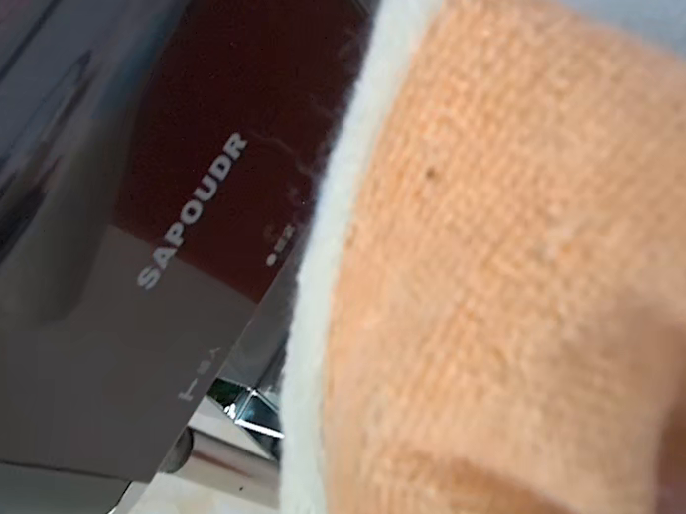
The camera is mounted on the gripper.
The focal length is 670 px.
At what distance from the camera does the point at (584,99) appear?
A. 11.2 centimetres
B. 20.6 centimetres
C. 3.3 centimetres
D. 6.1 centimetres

D

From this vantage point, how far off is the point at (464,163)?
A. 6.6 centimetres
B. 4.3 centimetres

A

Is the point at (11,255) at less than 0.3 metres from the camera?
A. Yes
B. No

A

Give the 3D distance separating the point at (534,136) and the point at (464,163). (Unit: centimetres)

0.7 centimetres.

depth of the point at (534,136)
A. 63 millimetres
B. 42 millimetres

A

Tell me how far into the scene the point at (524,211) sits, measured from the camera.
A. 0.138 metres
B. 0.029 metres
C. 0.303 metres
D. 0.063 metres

D

